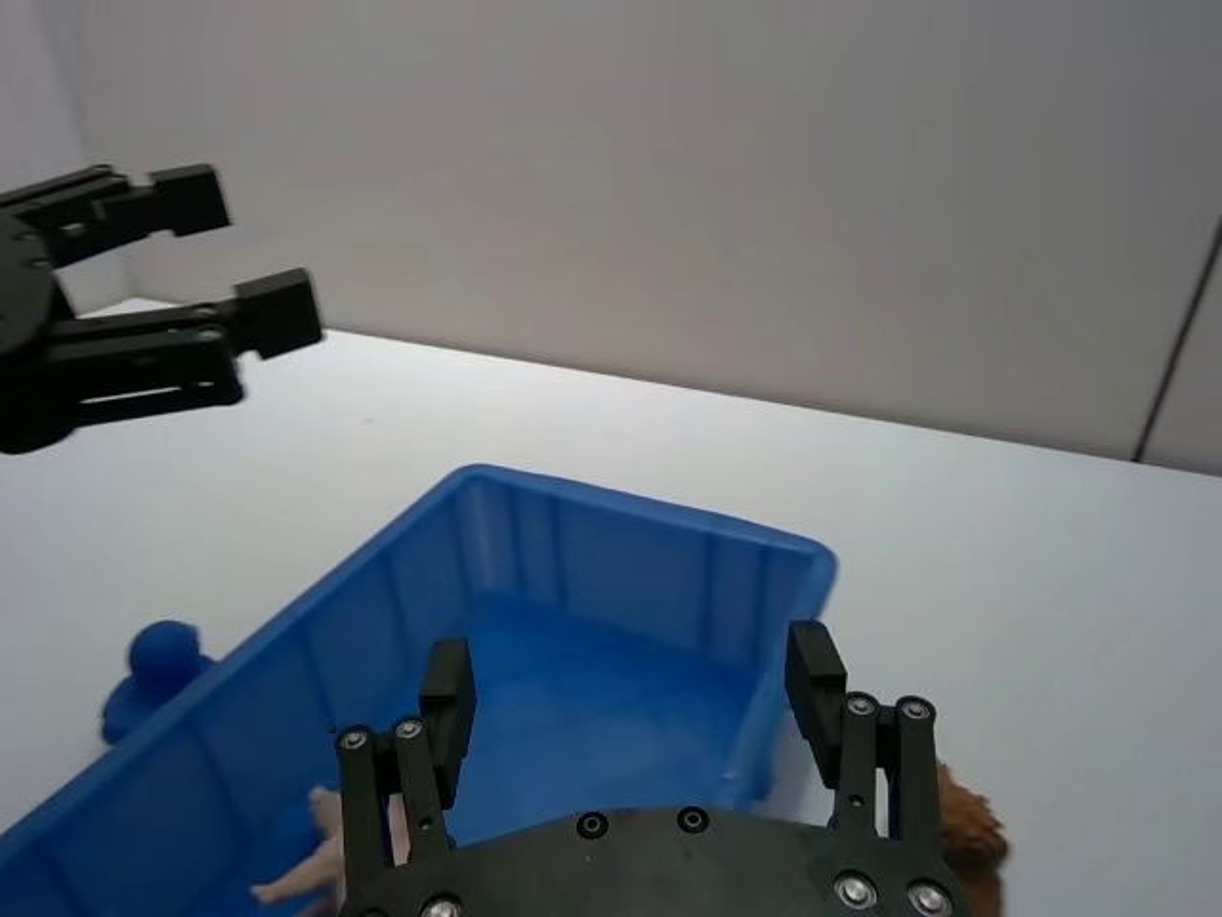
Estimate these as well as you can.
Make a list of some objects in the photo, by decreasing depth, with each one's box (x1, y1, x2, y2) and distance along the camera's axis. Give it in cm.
blue plastic bin: [0, 466, 834, 917]; 34.4 cm
blue rubber duck: [101, 621, 214, 745]; 30.4 cm
brown furry toy: [938, 764, 1008, 917]; 19.0 cm

